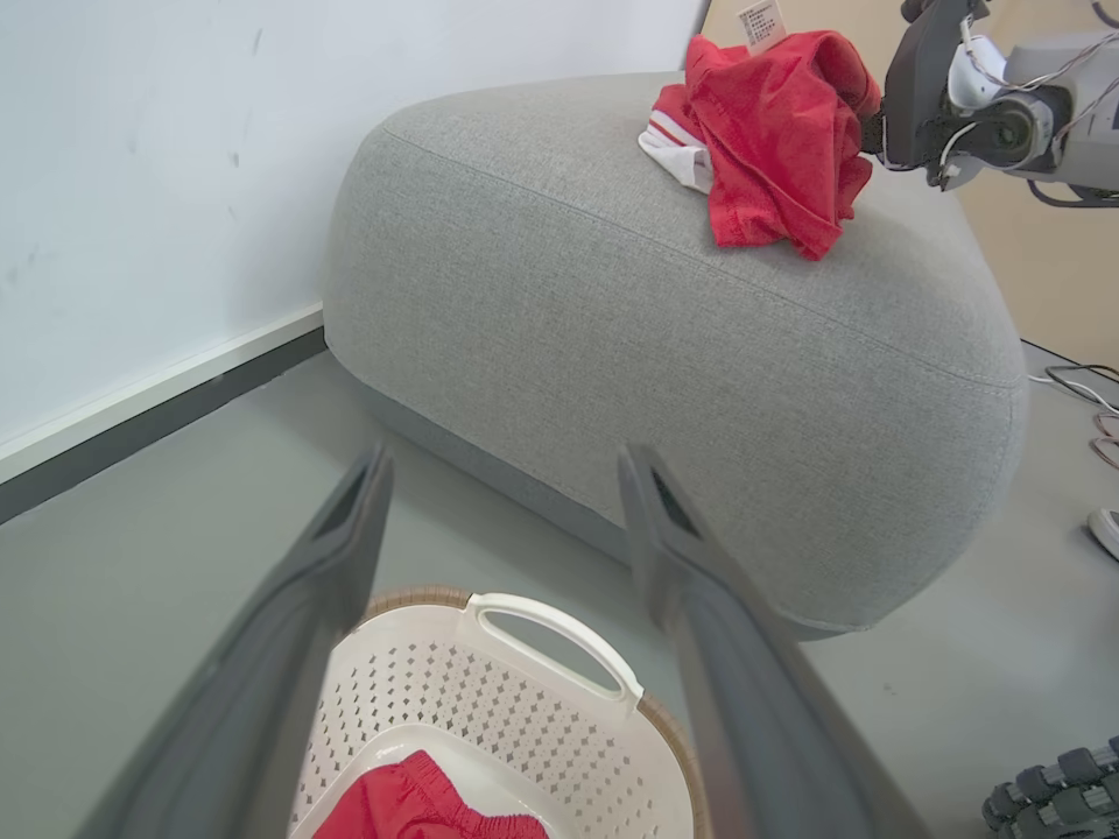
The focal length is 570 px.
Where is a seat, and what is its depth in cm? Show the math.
Location: (628, 326)
Edge pixels: (343, 180), (1011, 475)
Apparent size = √((1011 − 343)² + (475 − 180)²) = 730 px
True size ≈ 51.6 cm
Distance = focal length × true size / apparent size = 570 × 51.6 / 730 = 40.3 cm
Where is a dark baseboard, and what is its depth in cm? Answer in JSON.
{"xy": [47, 466], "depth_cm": 46.4}
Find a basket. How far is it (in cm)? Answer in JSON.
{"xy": [500, 699], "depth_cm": 37.1}
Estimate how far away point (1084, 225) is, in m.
1.14
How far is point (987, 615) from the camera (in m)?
0.62
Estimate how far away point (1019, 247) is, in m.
1.21
